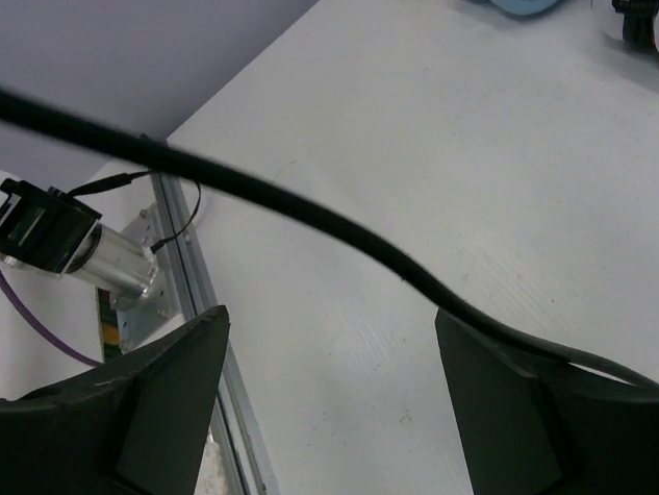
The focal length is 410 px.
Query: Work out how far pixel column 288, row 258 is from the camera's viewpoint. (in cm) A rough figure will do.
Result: approximately 41cm
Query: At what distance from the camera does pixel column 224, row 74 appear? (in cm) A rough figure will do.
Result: approximately 67cm
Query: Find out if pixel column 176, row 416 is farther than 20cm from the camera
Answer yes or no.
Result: no
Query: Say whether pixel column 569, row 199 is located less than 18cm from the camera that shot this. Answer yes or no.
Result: no
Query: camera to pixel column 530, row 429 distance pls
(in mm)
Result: approximately 80mm
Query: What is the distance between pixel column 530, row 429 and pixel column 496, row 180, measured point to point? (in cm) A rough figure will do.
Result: approximately 28cm
